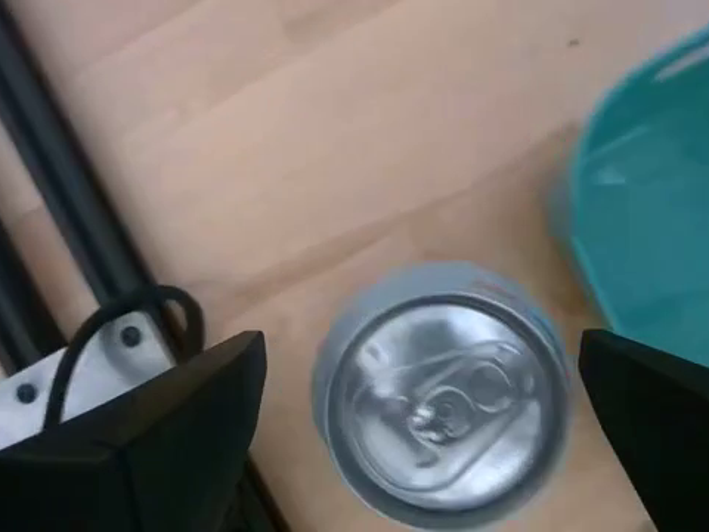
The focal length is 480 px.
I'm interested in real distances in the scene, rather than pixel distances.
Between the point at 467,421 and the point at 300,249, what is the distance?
0.142m

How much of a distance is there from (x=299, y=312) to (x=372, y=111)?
0.100 meters

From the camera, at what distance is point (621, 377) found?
0.088 m

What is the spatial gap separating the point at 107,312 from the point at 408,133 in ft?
0.505

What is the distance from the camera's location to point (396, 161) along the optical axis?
0.222m

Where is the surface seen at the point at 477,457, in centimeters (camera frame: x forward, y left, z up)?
(10.3, -2.7, -4.2)

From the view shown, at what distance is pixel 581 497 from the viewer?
0.219 meters

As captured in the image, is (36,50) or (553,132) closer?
(553,132)

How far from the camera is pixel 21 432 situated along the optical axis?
0.220 meters

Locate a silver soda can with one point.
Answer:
[439, 398]

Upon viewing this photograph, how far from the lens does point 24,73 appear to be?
0.741 feet

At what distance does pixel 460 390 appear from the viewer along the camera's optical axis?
0.102m

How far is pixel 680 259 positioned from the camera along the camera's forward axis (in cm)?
20.6

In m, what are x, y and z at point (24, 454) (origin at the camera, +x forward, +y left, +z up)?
(0.057, 0.038, -0.022)

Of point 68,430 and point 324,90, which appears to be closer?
point 68,430

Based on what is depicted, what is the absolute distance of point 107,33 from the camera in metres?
0.235

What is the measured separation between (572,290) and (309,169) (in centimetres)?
13.5

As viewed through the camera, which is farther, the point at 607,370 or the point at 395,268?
the point at 395,268
